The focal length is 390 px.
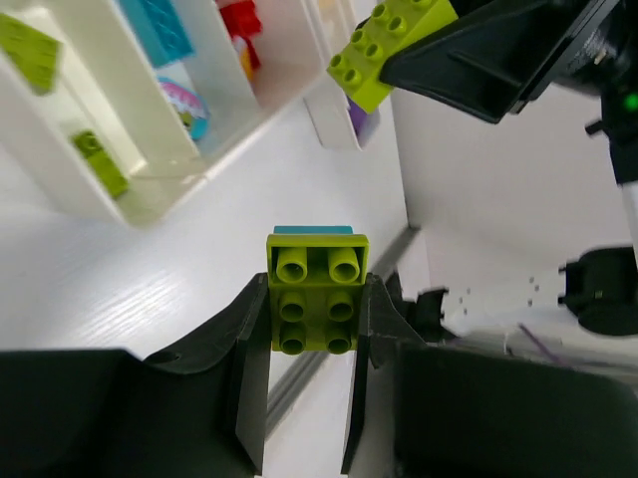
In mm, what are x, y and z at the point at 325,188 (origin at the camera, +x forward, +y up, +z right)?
(576, 79, 9)

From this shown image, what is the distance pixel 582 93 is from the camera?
27.9 cm

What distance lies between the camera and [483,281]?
92.5cm

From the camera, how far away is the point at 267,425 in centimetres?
6.4

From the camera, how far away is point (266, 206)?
0.47 m

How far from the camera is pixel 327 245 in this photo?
0.400ft

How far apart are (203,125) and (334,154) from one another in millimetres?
287

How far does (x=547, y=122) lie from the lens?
71.3cm

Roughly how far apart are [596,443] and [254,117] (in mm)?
342

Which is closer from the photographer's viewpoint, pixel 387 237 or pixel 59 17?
pixel 59 17

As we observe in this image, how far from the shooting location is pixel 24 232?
0.846 ft

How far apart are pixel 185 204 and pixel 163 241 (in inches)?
1.67

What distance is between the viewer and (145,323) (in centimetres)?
33.5

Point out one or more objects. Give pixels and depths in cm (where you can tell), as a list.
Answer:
- teal-blue brick (312, 230)
- lime green brick (316, 294): 12.1 cm

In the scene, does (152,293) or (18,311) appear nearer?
(18,311)

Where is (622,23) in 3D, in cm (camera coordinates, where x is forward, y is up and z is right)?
(23.6, 13.3, 18.4)

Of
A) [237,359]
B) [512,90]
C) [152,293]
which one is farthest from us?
[152,293]

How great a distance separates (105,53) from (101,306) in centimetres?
18.5
